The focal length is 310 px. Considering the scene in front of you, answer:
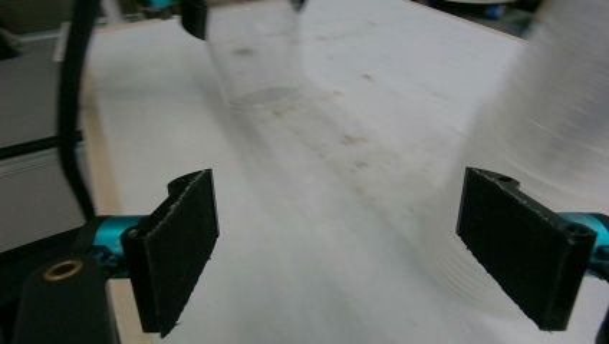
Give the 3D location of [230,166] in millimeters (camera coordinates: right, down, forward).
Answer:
(-55, -3, 235)

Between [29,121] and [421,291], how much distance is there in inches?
77.11

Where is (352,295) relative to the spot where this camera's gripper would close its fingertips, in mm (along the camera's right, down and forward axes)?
(16, 58, 50)

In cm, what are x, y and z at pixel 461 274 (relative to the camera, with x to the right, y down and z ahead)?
(7.8, 5.1, 15.3)

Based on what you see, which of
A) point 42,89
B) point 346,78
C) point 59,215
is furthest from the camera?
point 42,89

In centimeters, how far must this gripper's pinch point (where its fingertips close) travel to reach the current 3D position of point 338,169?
12.1

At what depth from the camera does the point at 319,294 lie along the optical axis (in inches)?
6.41

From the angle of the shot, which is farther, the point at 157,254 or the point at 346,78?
the point at 346,78

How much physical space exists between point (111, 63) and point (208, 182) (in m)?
0.36

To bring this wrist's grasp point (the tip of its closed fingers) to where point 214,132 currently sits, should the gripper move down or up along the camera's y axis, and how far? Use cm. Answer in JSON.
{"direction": "up", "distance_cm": 4.0}

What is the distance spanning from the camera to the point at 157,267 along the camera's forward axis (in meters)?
0.07

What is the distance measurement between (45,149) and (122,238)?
1.71 metres

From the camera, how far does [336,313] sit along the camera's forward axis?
155mm

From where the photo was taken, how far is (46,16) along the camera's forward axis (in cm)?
220.6

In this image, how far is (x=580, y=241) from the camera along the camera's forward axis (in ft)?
0.20

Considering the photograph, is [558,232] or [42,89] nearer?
[558,232]

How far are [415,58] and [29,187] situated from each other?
1.44 meters

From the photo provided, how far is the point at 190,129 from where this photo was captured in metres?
0.27

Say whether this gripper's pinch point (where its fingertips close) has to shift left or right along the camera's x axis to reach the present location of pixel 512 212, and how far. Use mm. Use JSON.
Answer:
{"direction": "right", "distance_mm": 43}

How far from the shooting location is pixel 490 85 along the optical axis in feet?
1.07

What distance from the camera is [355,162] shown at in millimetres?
238

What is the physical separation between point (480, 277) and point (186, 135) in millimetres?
233

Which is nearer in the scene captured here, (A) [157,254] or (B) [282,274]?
(A) [157,254]

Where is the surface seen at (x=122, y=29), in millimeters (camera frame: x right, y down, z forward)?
(-262, -206, 448)

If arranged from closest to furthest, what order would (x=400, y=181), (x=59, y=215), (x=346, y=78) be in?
1. (x=400, y=181)
2. (x=346, y=78)
3. (x=59, y=215)

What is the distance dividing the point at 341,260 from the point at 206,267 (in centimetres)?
7.6

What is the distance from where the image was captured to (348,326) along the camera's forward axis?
15.1 centimetres
